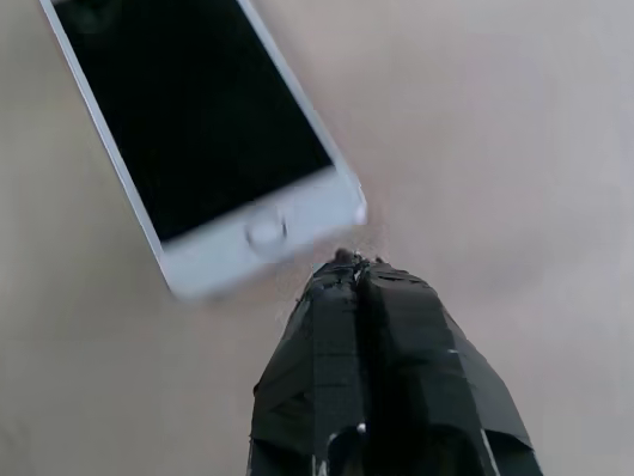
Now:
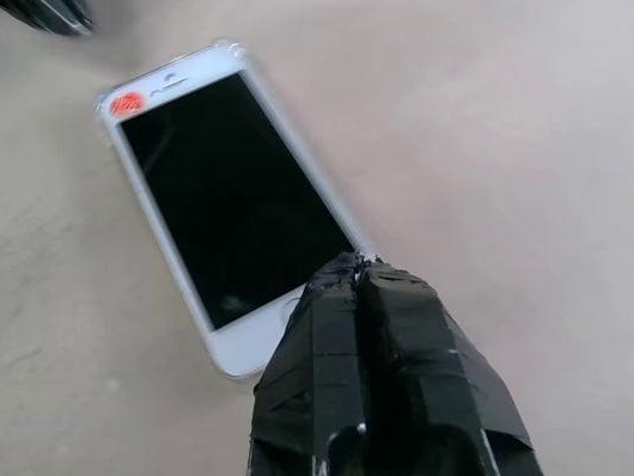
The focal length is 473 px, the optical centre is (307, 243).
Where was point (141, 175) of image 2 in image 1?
[76, 57]
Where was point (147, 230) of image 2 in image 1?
[85, 117]
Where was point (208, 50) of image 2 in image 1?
out of view
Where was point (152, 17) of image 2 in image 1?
out of view
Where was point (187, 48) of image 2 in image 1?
out of view
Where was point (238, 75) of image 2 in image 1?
out of view
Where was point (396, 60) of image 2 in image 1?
out of view
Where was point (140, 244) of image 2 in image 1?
[78, 132]
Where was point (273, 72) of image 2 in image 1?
out of view
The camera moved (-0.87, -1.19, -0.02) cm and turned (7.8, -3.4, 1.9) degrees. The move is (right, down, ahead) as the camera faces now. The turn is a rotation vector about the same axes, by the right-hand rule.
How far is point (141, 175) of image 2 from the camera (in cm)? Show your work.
Same point in image 1: (76, 57)
Lens distortion: small
Without the rotation = (76, 57) rotated by (-7.8, 3.4, -1.9) degrees = (114, 138)
Shift in y = 138 − 175 = -37 px
Pixels from centre = 138 − 243 = -105 px
Depth = (focal length × move down − pixels from centre × move ahead) ÷ shift = (473 × (-1.19) − (-105) × (-0.02)) ÷ (-37) = (-562.87 − 2.1) ÷ (-37) = -564.97 ÷ (-37) = 15.3 cm
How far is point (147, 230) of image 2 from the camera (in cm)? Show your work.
Same point in image 1: (85, 117)
Lens distortion: small
Without the rotation = (85, 117) rotated by (-7.8, 3.4, -1.9) degrees = (121, 193)
Shift in y = 193 − 230 = -37 px
Pixels from centre = 193 − 243 = -50 px
Depth = (focal length × move down − pixels from centre × move ahead) ÷ shift = (473 × (-1.19) − (-50) × (-0.02)) ÷ (-37) = (-562.87 − 1) ÷ (-37) = -563.87 ÷ (-37) = 15.2 cm
